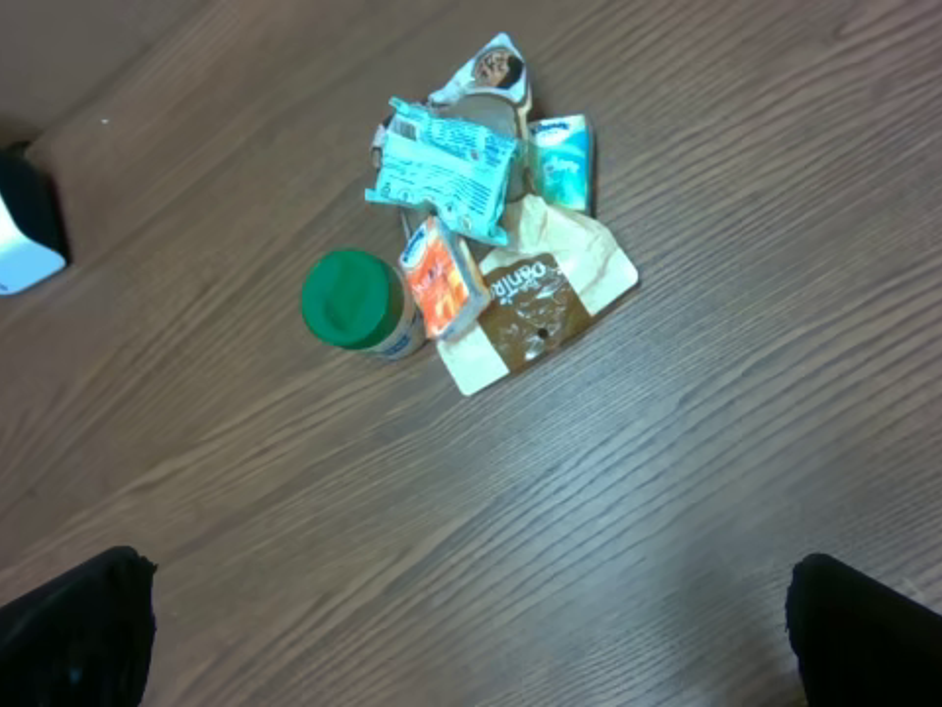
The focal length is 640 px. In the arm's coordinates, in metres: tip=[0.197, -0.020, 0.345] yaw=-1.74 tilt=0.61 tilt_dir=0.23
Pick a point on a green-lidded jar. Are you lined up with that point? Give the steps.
Green-lidded jar: at (362, 315)
Spot straight below the gripper: (623, 464)
Error right in the image ≈ -0.161 m
Error up in the image ≈ 0.096 m
Image right, in the arm's axes = (cos(yaw), sin(yaw)) = (cos(-1.74), sin(-1.74)) = (-0.168, -0.986)
Image up, in the arm's axes = (-sin(yaw), cos(yaw)) = (0.986, -0.168)
Move = error right × image right + error up × image up = -0.161 × (-0.168, -0.986) + 0.096 × (0.986, -0.168) = (0.122, 0.143) m
Target = tip + move = (0.197, -0.020) + (0.122, 0.143) = (0.319, 0.123) m
Length of the move = √(0.122² + 0.143²) = 0.188 m
Lined up (within 0.02 m)? 0.188 ≥ 0.02, so no
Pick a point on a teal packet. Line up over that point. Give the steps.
Teal packet: at (558, 134)
Spot straight below the gripper: (623, 464)
Error right in the image ≈ -0.039 m
Error up in the image ≈ 0.231 m
Image right, in the arm's axes = (cos(yaw), sin(yaw)) = (cos(-1.74), sin(-1.74)) = (-0.168, -0.986)
Image up, in the arm's axes = (-sin(yaw), cos(yaw)) = (0.986, -0.168)
Move = error right × image right + error up × image up = -0.039 × (-0.168, -0.986) + 0.231 × (0.986, -0.168) = (0.234, 0.000) m
Target = tip + move = (0.197, -0.020) + (0.234, 0.000) = (0.431, -0.020) m
Length of the move = √(0.234² + 0.000²) = 0.234 m
Lined up before moving (within 0.02 m)? 0.234 ≥ 0.02, so no
